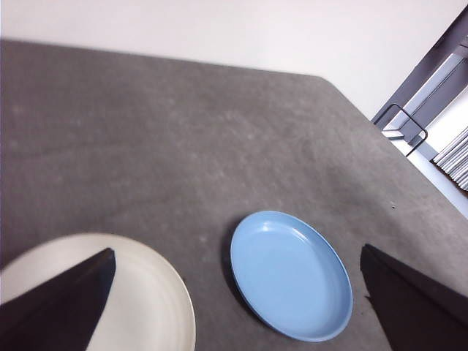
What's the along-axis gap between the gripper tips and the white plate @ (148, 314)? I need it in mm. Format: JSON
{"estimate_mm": 189}

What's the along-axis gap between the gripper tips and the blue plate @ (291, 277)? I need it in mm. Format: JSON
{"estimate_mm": 305}

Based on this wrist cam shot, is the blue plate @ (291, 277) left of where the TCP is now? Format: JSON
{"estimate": false}

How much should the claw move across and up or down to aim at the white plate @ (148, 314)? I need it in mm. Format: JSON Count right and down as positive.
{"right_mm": -102, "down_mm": 205}

